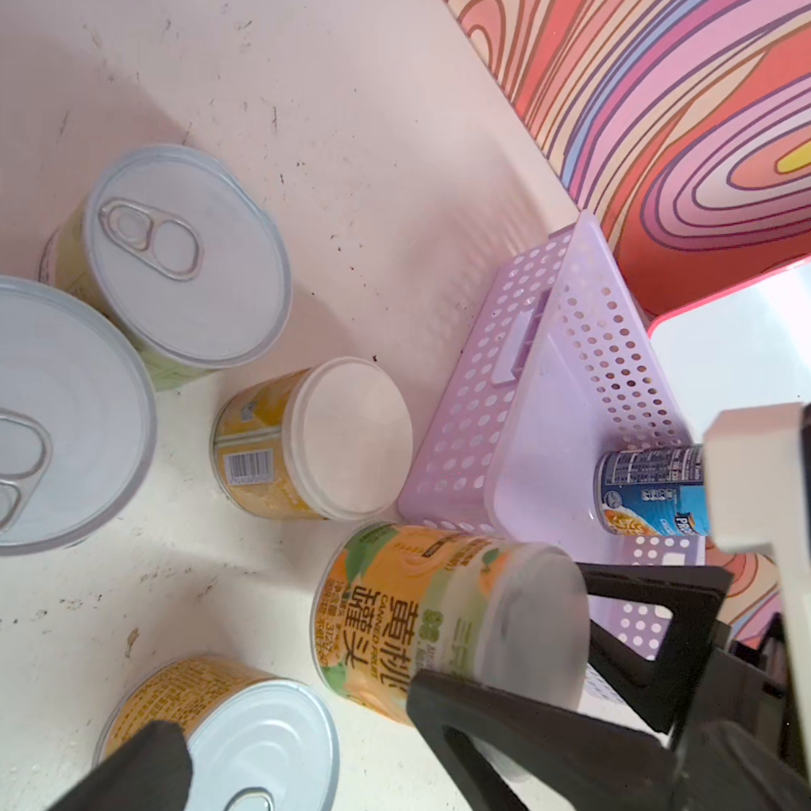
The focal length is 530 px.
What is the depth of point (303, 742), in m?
0.21
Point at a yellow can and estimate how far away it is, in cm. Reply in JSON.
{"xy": [167, 249], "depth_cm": 18.7}
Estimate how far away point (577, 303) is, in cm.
46.0
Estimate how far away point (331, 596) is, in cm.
23.2
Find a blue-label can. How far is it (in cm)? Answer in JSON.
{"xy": [650, 484], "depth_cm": 51.4}
